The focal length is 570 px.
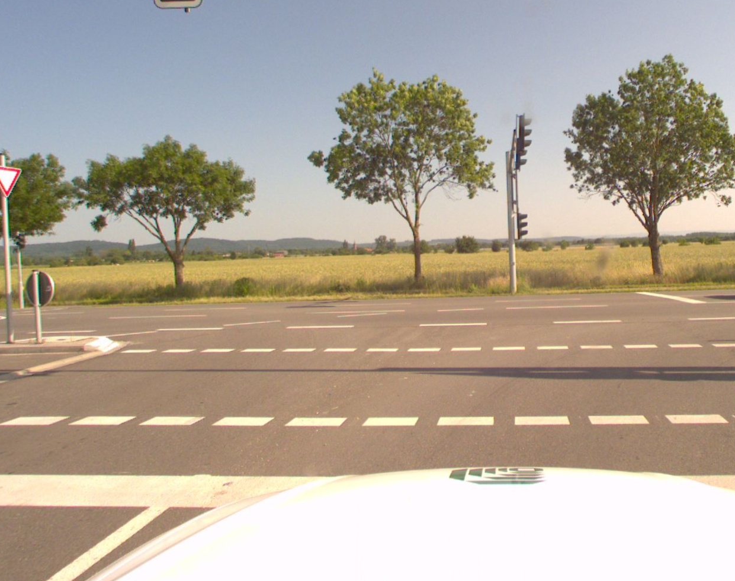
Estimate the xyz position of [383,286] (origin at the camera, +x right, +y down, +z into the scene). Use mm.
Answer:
(1166, -242, 34190)

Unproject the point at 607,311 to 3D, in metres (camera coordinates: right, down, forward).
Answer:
(6.22, 0.57, 14.04)

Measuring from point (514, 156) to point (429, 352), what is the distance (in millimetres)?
14368

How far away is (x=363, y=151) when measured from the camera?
33.8 m

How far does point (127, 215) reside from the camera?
36.3m

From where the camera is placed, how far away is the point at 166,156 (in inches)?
1376

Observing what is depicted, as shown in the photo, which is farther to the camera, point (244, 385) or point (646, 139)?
point (646, 139)

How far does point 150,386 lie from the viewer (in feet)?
24.8

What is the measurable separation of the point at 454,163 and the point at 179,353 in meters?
22.7

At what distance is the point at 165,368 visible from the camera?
8.81 metres

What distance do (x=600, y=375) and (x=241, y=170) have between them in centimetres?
3526

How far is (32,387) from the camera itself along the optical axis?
809 cm

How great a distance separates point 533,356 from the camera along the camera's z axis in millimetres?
8144

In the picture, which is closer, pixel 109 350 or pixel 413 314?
pixel 109 350

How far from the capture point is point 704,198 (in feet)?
106

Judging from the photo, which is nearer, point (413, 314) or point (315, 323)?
point (315, 323)

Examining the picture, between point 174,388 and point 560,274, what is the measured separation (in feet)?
101

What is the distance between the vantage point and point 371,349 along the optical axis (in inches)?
381

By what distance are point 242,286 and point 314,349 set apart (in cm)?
2602

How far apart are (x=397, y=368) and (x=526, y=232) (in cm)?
1779

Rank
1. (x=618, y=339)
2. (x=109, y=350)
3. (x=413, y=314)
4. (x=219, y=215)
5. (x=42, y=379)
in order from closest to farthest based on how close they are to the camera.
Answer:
(x=42, y=379) → (x=618, y=339) → (x=109, y=350) → (x=413, y=314) → (x=219, y=215)

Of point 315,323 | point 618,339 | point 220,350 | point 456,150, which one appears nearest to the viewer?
point 618,339

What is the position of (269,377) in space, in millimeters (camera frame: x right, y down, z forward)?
(-1148, 1076, 7835)
